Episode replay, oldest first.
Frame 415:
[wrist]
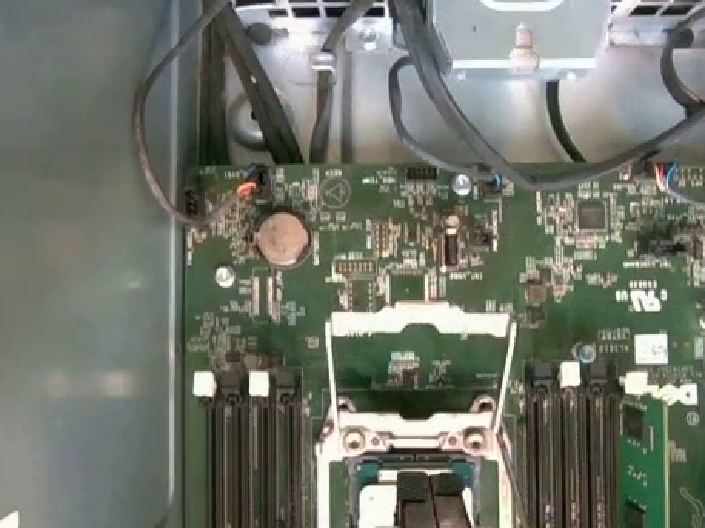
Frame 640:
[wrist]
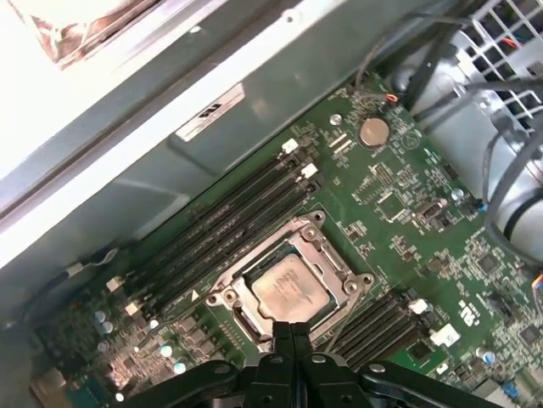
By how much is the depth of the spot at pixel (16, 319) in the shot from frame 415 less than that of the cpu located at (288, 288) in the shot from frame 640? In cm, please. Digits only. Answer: 8.3
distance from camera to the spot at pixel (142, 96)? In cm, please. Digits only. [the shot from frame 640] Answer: 8.7
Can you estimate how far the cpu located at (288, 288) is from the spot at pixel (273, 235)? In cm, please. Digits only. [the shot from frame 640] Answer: 3.8
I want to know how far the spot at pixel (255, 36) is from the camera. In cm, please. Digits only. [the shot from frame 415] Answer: 26.4
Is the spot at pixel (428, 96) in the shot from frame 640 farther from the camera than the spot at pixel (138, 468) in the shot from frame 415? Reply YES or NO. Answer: YES
